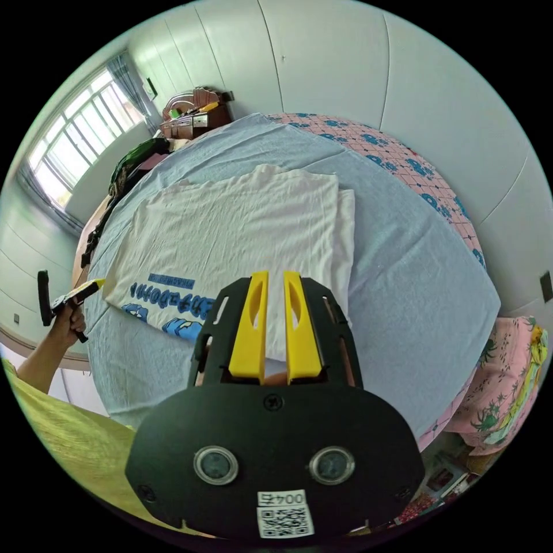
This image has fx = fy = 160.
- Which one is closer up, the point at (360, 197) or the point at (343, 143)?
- The point at (360, 197)
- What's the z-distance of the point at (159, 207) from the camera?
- 37.4 centimeters
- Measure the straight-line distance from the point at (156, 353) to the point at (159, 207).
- 40.1 centimeters
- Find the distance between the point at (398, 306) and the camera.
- 21.0 centimeters
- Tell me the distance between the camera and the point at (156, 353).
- 24.0 centimeters
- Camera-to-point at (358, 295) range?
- 22.6 centimeters
